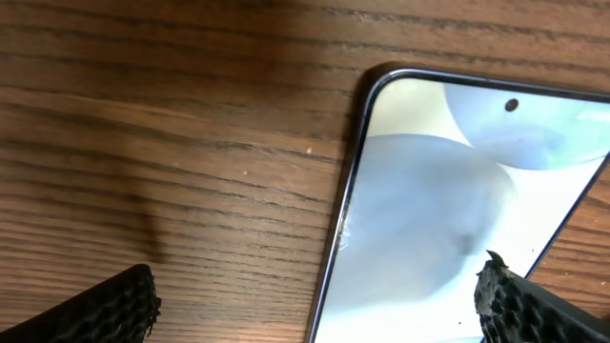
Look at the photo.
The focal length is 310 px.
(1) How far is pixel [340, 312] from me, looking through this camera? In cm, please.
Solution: Around 12.0 cm.
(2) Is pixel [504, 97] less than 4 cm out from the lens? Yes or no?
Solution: no
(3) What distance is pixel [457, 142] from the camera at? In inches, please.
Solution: Depth: 3.4 in.
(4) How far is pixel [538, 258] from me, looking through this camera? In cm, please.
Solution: It's 11.6 cm away.
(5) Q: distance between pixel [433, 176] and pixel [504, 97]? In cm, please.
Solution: Estimated: 2.8 cm.
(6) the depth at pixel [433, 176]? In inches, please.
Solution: I'd say 3.6 in.
